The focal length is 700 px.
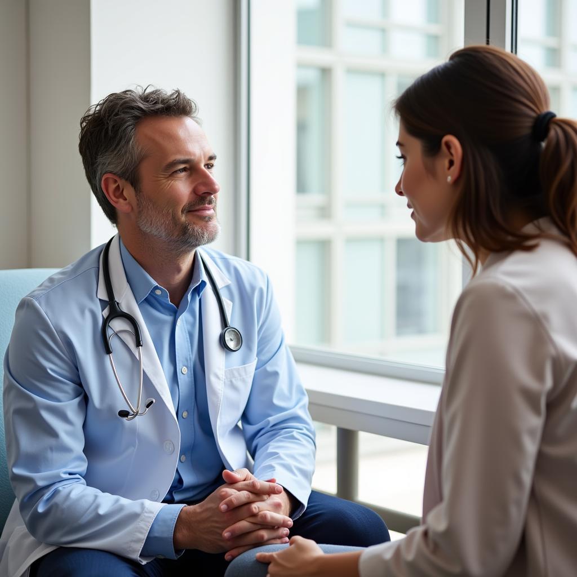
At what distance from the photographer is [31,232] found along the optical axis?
230 cm

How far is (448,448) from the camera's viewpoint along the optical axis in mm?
851

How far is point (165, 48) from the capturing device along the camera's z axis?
2.19 metres

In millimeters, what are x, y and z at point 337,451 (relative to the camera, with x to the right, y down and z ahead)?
(142, 471, 2027)

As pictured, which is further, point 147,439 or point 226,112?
point 226,112

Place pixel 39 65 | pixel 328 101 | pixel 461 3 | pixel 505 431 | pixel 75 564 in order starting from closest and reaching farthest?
pixel 505 431, pixel 75 564, pixel 461 3, pixel 39 65, pixel 328 101

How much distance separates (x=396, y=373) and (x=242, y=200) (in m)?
0.83

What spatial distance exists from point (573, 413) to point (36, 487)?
0.97m

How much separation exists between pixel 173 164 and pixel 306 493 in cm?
78

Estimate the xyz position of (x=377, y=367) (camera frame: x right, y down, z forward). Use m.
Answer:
(0.27, 0.24, 2.13)

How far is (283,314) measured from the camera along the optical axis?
8.62 ft

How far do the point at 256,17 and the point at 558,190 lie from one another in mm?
1756

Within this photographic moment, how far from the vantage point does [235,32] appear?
2.38 metres

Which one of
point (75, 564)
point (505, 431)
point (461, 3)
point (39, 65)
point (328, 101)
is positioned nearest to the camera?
point (505, 431)

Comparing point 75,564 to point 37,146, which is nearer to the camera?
point 75,564

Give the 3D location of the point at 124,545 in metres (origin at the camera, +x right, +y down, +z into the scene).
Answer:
(-0.30, 0.47, 1.30)

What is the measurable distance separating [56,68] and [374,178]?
6.22m

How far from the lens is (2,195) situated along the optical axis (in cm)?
223

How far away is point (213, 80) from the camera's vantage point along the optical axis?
233 cm

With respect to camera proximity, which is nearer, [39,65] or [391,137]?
[39,65]

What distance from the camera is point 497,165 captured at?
3.04ft

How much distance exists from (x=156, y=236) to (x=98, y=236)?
1.85 feet

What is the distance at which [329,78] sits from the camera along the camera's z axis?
705 centimetres
